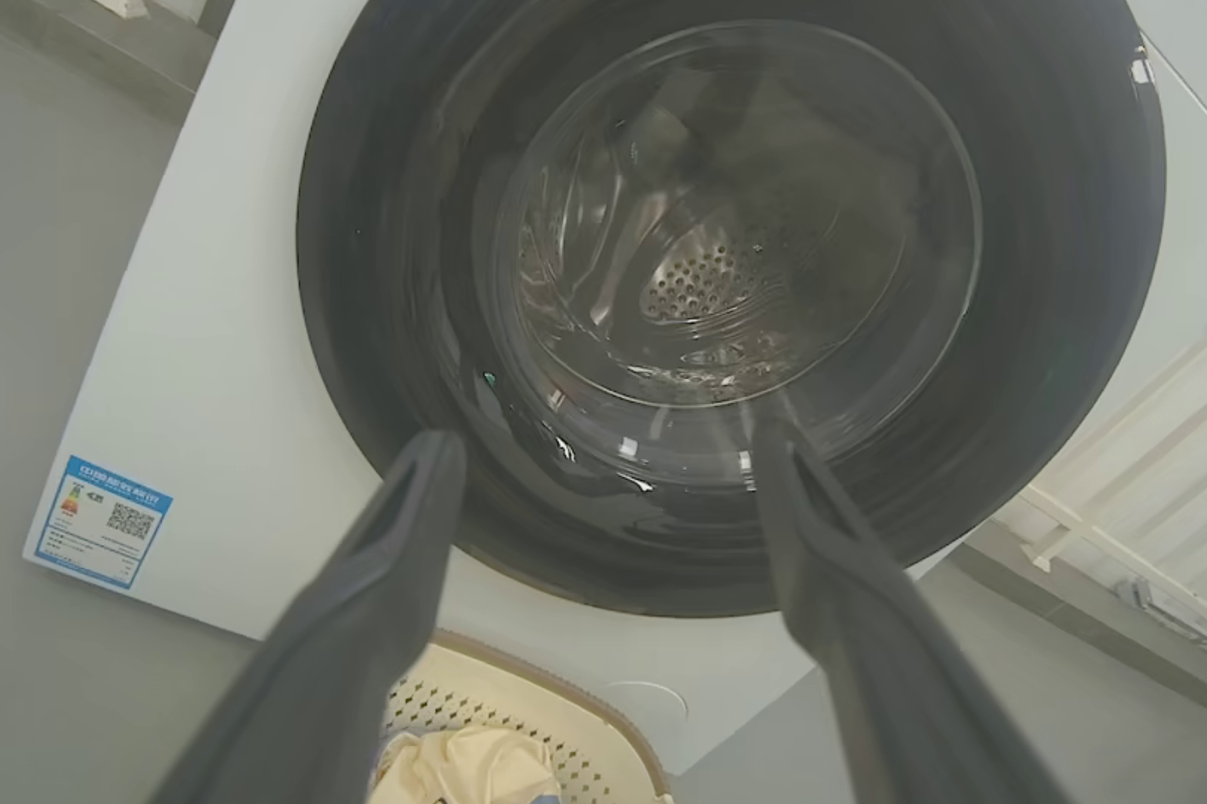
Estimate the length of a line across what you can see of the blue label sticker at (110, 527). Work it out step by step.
Real size ≈ 6.8 cm
Opposite edges: (52, 505), (150, 543)
Size in the image = sqrt((150 - 52)^2 + (543 - 505)^2) = 105 px
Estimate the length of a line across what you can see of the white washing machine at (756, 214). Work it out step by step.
Real size ≈ 61.4 cm
Opposite edges: (222, 37), (1171, 353)
Size in the image = sqrt((1171 - 222)^2 + (353 - 37)^2) = 1000 px
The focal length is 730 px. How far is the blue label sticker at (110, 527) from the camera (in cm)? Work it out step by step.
Distance from the camera = focal length * real size / size in the image = 730 * 6.8 / 105 = 47.3 cm
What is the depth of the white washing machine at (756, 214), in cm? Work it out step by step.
Distance from the camera = focal length * real size / size in the image = 730 * 61.4 / 1000 = 44.8 cm
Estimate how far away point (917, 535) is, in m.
0.510
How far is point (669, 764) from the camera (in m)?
0.709
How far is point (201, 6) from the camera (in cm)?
117.0
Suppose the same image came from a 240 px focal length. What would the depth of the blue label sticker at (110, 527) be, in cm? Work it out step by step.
Distance from the camera = focal length * real size / size in the image = 240 * 6.8 / 105 = 15.5 cm
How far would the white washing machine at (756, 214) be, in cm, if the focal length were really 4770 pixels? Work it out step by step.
Distance from the camera = focal length * real size / size in the image = 4770 * 61.4 / 1000 = 292.9 cm
